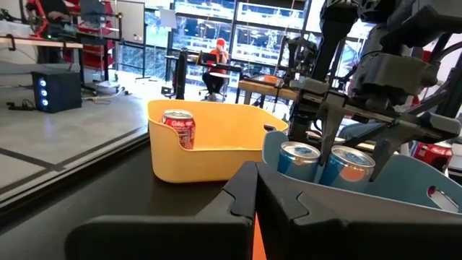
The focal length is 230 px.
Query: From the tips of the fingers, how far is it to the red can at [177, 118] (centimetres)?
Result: Around 31.8 cm, I'd say.
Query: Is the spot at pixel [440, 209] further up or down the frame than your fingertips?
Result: In the frame, the spot at pixel [440, 209] appears further down.
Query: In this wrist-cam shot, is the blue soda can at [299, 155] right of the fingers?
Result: Yes
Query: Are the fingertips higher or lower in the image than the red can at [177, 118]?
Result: The fingertips are lower in the image.
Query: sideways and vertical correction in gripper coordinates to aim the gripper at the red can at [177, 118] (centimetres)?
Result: You'd move 10.9 cm left and 6.1 cm down.
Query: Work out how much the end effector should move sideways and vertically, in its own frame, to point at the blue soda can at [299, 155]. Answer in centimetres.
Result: You'd move 7.3 cm right and 7.5 cm down.
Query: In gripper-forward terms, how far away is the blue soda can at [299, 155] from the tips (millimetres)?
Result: Looks like 175 mm.
